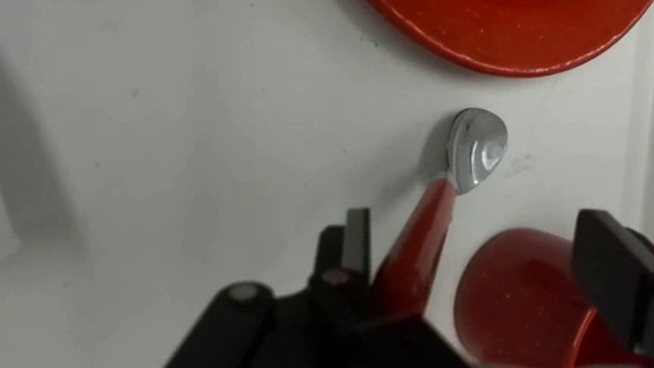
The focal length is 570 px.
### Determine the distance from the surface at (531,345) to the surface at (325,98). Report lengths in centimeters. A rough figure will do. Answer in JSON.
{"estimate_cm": 14}

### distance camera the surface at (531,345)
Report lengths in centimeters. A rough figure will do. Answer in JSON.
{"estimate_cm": 24}

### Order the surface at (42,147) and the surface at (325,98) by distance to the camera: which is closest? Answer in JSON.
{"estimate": "surface at (42,147)"}

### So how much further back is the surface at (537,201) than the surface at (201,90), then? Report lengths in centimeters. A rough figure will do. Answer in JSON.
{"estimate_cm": 9}

